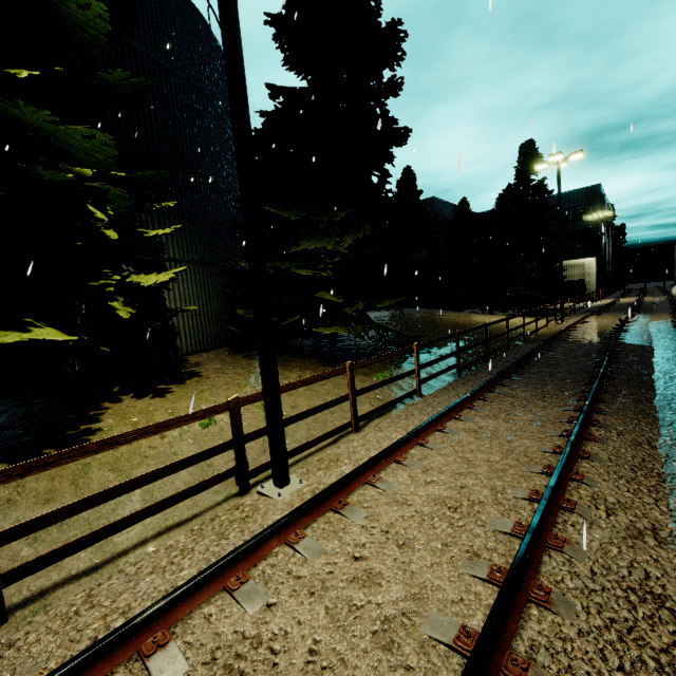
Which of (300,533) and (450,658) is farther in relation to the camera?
(300,533)

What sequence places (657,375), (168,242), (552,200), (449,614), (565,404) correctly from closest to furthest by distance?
1. (449,614)
2. (565,404)
3. (657,375)
4. (168,242)
5. (552,200)

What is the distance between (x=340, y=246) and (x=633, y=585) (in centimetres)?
962

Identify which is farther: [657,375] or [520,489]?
[657,375]

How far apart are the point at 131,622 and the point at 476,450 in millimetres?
4583

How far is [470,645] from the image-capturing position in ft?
7.45

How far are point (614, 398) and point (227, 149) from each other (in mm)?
15500

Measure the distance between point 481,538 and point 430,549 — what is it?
0.53m

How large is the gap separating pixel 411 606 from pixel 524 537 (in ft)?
3.88

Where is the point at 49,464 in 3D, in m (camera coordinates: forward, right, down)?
(3.30, -2.82, 1.23)

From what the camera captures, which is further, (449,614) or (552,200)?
(552,200)

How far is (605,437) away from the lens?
5.23m

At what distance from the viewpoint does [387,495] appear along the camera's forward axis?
422 cm

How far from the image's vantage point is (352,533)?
11.8ft

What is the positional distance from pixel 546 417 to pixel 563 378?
10.5 ft

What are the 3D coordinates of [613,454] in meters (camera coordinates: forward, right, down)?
(4.75, 3.86, 1.64)

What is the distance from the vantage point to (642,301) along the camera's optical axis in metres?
32.2

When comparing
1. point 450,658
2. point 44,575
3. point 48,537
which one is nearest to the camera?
point 450,658

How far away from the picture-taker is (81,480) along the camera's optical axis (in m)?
4.68

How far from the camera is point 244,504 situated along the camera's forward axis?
449cm

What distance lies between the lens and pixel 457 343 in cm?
1037

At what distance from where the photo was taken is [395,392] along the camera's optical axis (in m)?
8.66

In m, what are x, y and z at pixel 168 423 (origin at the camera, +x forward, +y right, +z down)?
(4.13, -2.07, 1.04)
